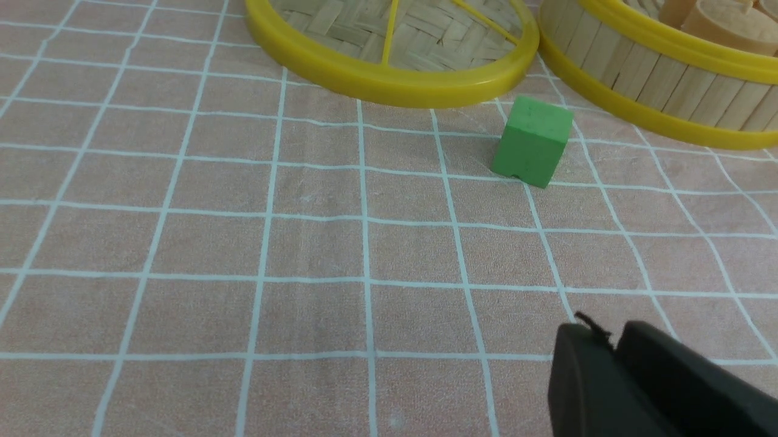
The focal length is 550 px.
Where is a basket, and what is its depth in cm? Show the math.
Position in the image: (687, 87)
Endpoints: (640, 125), (675, 30)
Size in the image = √((675 - 640)² + (125 - 30)²) = 101 px
Actual size ≈ 6.3 cm
Depth = focal length · actual size / size in the image = 550 · 6.3 / 101 = 34.3 cm
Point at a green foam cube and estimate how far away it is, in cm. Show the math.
Position in the image: (536, 134)
Endpoints: (520, 179), (547, 103)
Size in the image = √((547 - 520)² + (179 - 103)²) = 81 px
Actual size ≈ 4.4 cm
Depth = focal length · actual size / size in the image = 550 · 4.4 / 81 = 29.9 cm
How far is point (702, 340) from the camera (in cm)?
25.2
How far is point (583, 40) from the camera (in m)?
0.371
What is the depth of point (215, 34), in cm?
36.3
